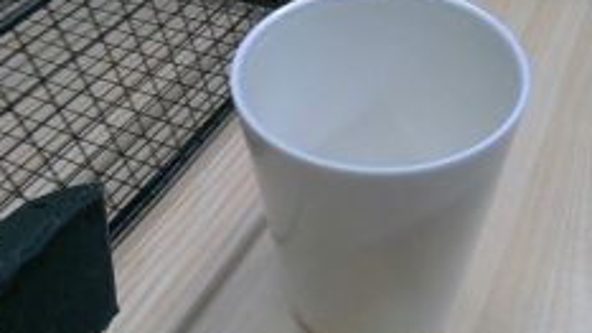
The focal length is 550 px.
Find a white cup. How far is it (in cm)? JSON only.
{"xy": [382, 72], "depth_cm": 17.6}
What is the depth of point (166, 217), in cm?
23.6
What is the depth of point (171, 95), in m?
0.286
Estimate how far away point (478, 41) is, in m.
0.149
